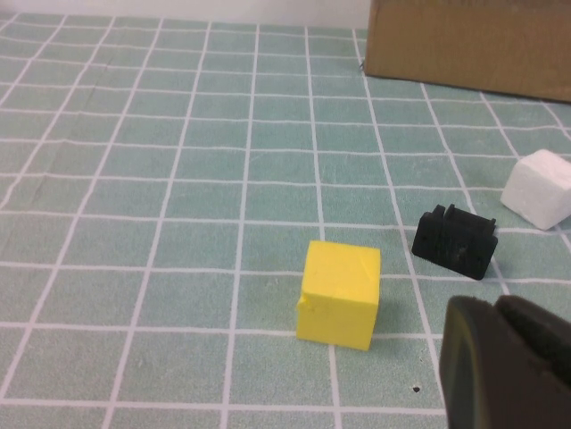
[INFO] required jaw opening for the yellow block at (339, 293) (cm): 3.4
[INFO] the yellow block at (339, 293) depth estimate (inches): 9.5
